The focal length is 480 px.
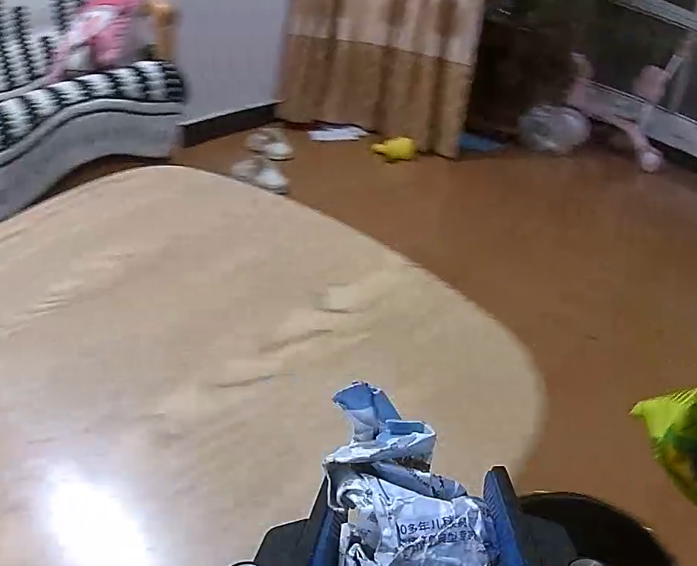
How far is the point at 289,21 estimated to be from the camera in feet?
6.46

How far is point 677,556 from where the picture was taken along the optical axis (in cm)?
53.2

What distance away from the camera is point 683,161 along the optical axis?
8.014 ft

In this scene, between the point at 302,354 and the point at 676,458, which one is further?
the point at 302,354

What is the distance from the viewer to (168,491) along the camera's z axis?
0.617 ft

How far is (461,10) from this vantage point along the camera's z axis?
5.199 ft

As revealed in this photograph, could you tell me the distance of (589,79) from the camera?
223.4 cm

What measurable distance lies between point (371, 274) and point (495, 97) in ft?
7.18

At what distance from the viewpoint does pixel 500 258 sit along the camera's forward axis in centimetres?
124.6

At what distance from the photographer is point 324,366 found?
25.8cm

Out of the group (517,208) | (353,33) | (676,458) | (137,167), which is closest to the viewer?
(676,458)

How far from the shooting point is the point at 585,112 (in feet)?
7.48

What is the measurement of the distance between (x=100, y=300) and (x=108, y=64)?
916 mm

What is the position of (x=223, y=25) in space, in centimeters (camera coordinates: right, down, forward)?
(-55.0, -110.6, 178.3)

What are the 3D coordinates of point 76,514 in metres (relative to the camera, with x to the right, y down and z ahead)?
(-0.128, 0.097, 0.173)

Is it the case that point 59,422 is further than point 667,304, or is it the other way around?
point 667,304

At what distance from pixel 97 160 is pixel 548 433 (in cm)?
104.6

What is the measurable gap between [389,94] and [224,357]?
1878 mm

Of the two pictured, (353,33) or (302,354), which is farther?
(353,33)

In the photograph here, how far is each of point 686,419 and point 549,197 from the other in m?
1.66

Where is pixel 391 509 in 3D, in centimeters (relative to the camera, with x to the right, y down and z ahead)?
(0.8, 4.7, 9.1)

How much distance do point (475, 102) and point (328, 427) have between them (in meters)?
2.30

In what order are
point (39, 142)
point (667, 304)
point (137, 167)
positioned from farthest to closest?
1. point (667, 304)
2. point (137, 167)
3. point (39, 142)
